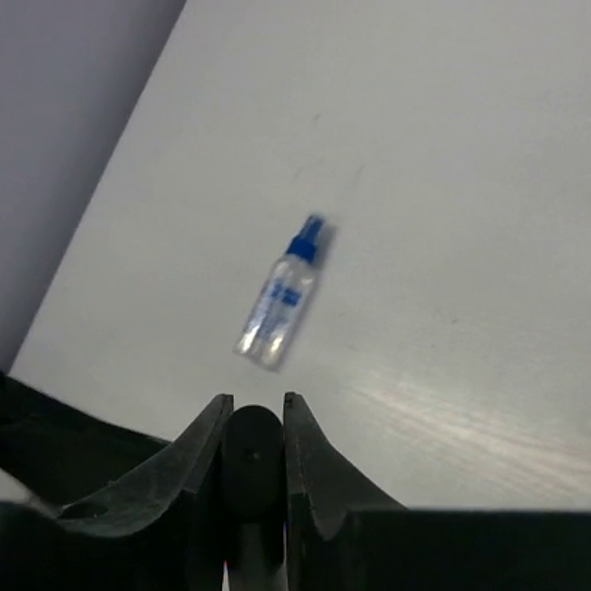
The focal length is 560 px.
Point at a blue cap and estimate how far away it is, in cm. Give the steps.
Position in the image: (304, 245)
Edge pixels: (299, 257), (317, 215)
Span in the image = sqrt((317 - 299)**2 + (257 - 215)**2) = 46 px
Actual span ~ 3.8 cm
Distance = focal length * actual span / span in the image = 560 * 3.8 / 46 = 46.3 cm
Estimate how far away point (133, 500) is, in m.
0.079
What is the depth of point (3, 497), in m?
0.588
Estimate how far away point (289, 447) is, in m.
0.106
